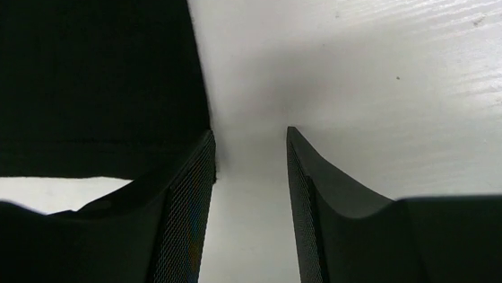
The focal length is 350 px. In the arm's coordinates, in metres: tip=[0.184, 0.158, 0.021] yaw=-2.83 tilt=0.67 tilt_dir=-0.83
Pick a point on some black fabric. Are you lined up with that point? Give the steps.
Black fabric: pixel (90, 86)
Going straight down, the gripper lands at: (256, 128)
Gap right in the image ≈ -0.087 m
Gap up in the image ≈ 0.014 m
Image right, in the arm's axes = (cos(yaw), sin(yaw)) = (cos(-2.83), sin(-2.83)) = (-0.952, -0.307)
Image up, in the arm's axes = (-sin(yaw), cos(yaw)) = (0.307, -0.952)
Move = gap right * image right + gap up * image up = -0.087 * (-0.952, -0.307) + 0.014 * (0.307, -0.952) = (0.087, 0.013) m
Goal = tip + move = (0.184, 0.158) + (0.087, 0.013) = (0.271, 0.171) m
Length of the move = sqrt(0.087^2 + 0.013^2) = 0.088 m
Lined up (within 0.02 m)? 0.088 >= 0.02, so no
